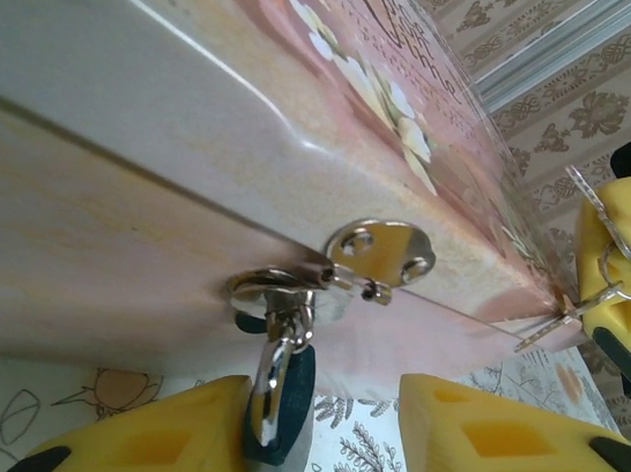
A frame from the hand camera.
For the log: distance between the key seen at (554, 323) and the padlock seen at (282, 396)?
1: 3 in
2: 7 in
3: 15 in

1

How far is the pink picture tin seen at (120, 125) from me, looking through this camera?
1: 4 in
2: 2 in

2

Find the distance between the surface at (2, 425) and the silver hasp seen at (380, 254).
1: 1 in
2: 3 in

2

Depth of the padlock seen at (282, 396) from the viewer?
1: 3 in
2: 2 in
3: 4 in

1

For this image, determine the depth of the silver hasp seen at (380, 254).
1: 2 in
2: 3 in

2

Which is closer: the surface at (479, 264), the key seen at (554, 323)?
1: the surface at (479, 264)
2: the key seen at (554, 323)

1

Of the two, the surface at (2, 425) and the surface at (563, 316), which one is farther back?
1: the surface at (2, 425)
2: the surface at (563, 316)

2

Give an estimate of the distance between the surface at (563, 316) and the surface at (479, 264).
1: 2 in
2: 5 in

1

